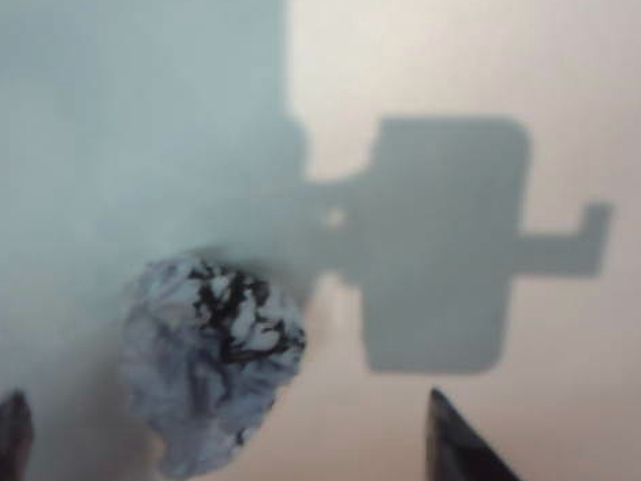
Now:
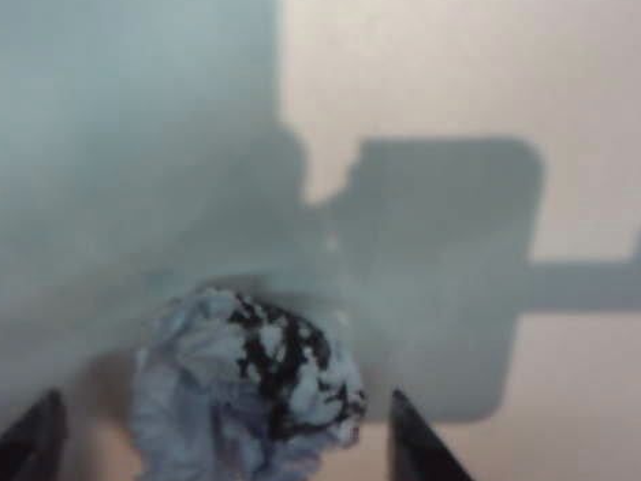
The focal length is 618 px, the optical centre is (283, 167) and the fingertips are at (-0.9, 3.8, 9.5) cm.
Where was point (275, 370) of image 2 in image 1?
[221, 307]
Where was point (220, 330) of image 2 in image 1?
[182, 283]
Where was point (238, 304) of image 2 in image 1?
[199, 265]
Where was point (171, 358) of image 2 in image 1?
[148, 312]
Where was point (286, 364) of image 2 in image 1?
[230, 302]
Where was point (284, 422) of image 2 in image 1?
[232, 349]
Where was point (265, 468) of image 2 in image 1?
[227, 397]
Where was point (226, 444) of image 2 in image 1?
[198, 382]
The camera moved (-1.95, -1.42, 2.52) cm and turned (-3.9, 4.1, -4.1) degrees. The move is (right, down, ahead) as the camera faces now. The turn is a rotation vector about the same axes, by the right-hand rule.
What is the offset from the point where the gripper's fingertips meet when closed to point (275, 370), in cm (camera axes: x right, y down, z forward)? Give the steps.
Same point in image 1: (221, 307)
Lens distortion: small
Without the rotation = (221, 307) rotated by (3.9, -4.1, 4.1) degrees = (169, 258)
Parallax in y = 258 - 370 = -112 px
Pixels from centre = 258 - 167 = 91 px
Depth = (focal length · move down - pixels from centre · move ahead) / parallax = (618 · (-1.42) - 91 · 2.52) / (-112) = (-877.56 - 229.32) / (-112) = -1106.88 / (-112) = 9.9 cm
Right of the camera = (x - centre x) · depth / focal length = (275 - 283) · 9.9 / 618 = -0.1 cm
Down from the camera = (y - centre y) · depth / focal length = (370 - 167) · 9.9 / 618 = 3.3 cm
From the fingertips = (right, down, depth) - fingertips = (-0.1, 3.3, 9.9) - (-0.9, 3.8, 9.5) = (0.8, -0.5, 0.4) cm
If I closed now, would that point be between the fingertips? maybe
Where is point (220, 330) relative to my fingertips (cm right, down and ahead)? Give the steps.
Same point in image 1: (182, 283)
Lens distortion: small
Without the rotation = (182, 283) rotated by (3.9, -4.1, 4.1) degrees = (131, 232)
Parallax in y = 232 - 330 = -98 px
Pixels from centre = 232 - 167 = 65 px
Depth = (focal length · move down - pixels from centre · move ahead) / parallax = (618 · (-1.42) - 65 · 2.52) / (-98) = (-877.56 - 163.8) / (-98) = -1041.36 / (-98) = 10.6 cm
Right of the camera = (x - centre x) · depth / focal length = (220 - 283) · 10.6 / 618 = -1.1 cm
Down from the camera = (y - centre y) · depth / focal length = (330 - 167) · 10.6 / 618 = 2.8 cm
From the fingertips = (right, down, depth) - fingertips = (-1.1, 2.8, 10.6) - (-0.9, 3.8, 9.5) = (-0.2, -1.0, 1.1) cm
If I closed now, would that point be between the fingertips? maybe
